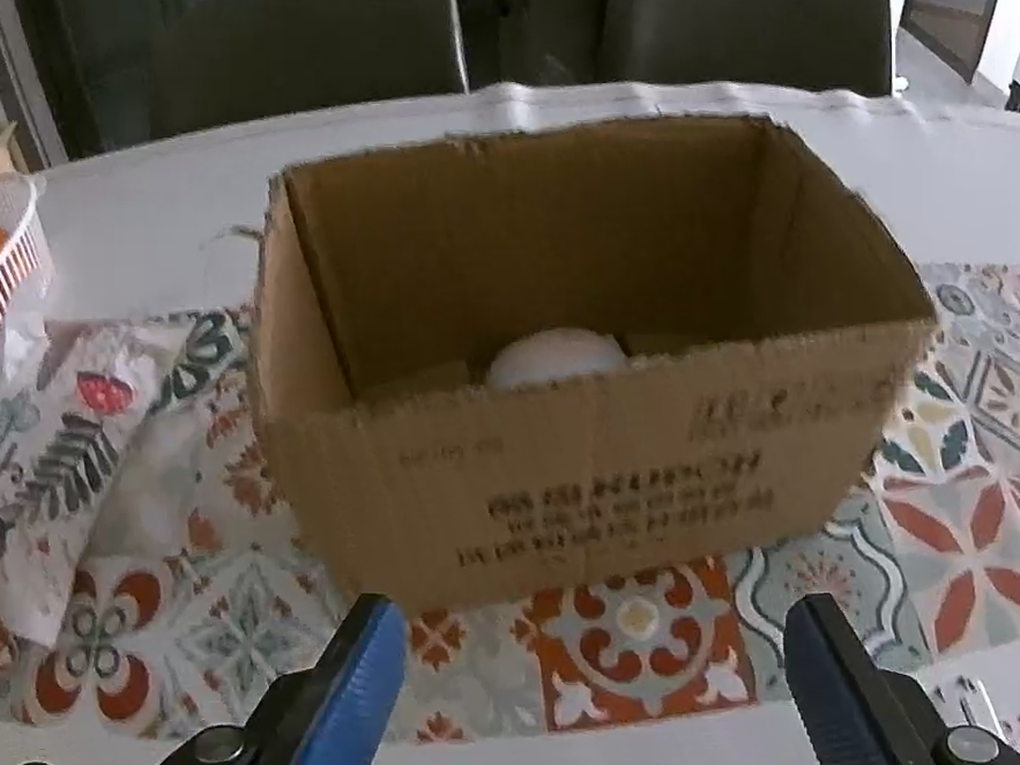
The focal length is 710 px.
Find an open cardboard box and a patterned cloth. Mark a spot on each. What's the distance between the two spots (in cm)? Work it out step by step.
Open cardboard box: pixel (592, 438), depth ≈ 22.7 cm
Patterned cloth: pixel (49, 450), depth ≈ 29.3 cm
Difference across the image ≈ 28.6 cm
Depth difference = 29.3 − 22.7 = 6.6 cm
Straight-line distance = √(difference across the image² + depth difference²) = √(28.6² + 6.6²) = 29.4 cm
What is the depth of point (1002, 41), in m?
2.279
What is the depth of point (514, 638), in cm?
30.8
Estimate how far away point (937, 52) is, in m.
2.829
